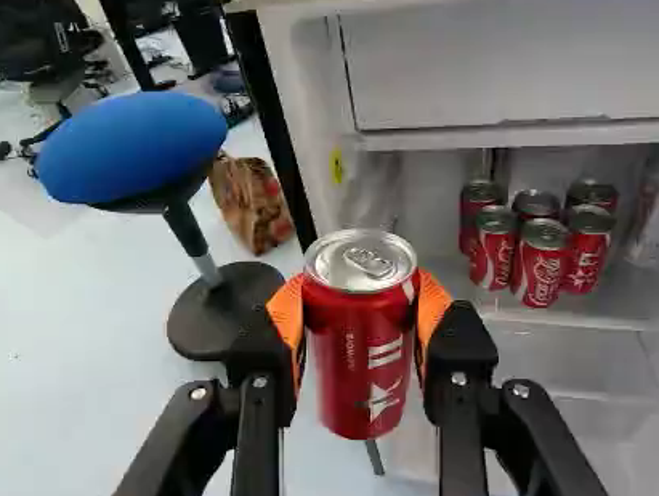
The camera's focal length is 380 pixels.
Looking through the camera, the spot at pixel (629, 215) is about 0.48 m away.
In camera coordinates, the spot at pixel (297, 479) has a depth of 0.73 m.
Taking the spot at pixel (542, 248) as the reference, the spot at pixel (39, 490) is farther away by 0.42 m.
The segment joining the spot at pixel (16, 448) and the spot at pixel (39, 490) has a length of 0.14 m.
